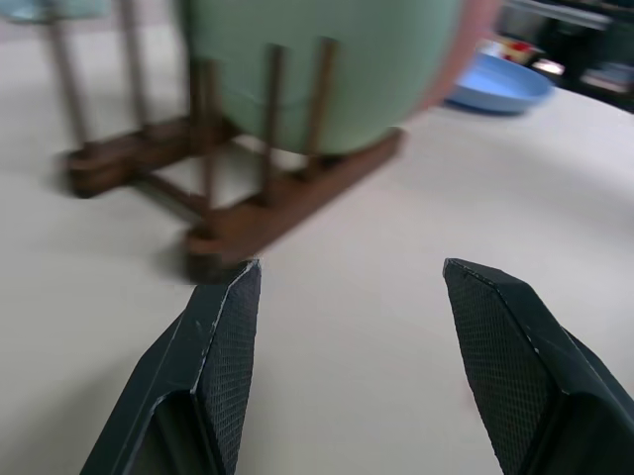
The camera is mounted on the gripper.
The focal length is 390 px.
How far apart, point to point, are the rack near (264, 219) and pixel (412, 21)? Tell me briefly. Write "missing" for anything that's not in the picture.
Roughly 11 centimeters.
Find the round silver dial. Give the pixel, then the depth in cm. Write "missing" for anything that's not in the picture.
missing
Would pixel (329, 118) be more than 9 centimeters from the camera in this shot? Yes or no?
Yes
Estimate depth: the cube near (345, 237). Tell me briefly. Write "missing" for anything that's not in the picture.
missing
